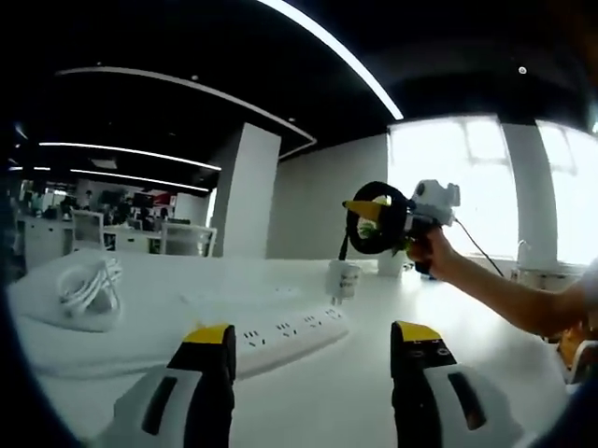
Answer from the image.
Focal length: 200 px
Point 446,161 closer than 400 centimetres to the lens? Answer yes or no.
Yes
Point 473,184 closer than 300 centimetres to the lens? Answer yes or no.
Yes
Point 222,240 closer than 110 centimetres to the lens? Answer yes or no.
No
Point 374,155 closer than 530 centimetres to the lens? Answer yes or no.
Yes
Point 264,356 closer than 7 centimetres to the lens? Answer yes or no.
No
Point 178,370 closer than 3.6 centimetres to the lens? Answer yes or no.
No
